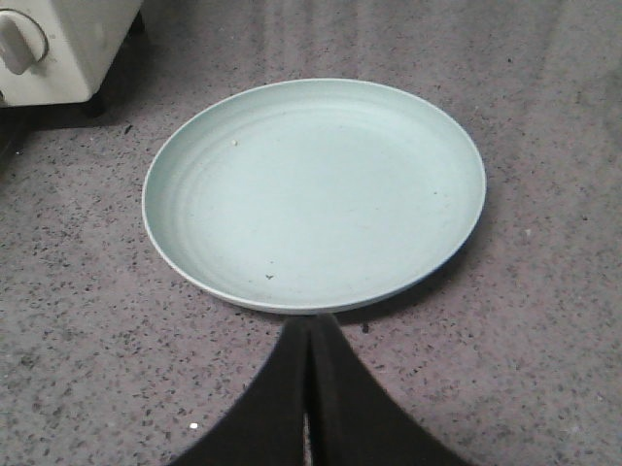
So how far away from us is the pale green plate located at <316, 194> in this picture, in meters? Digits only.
0.304

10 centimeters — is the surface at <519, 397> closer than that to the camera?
No.

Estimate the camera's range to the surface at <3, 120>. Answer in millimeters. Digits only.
388

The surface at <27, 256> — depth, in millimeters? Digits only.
286

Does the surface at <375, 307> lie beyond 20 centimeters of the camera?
Yes.

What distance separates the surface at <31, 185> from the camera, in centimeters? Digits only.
33.1

